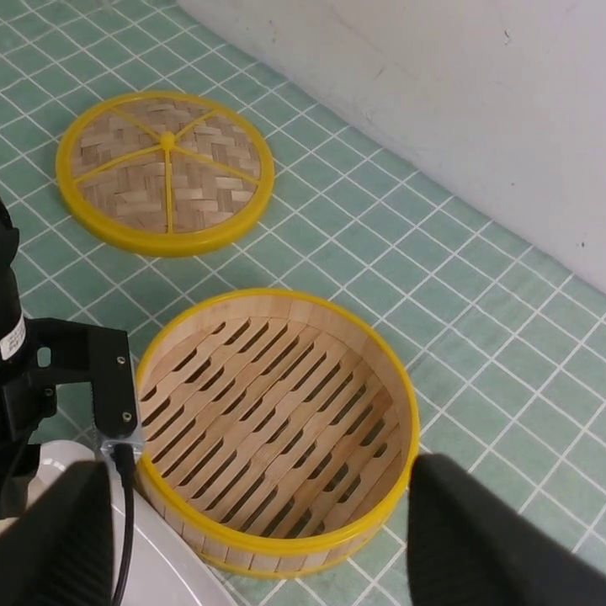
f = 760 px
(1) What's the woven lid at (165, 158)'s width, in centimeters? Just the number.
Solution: 21.9
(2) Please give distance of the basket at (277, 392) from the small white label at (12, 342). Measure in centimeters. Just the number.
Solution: 26.8
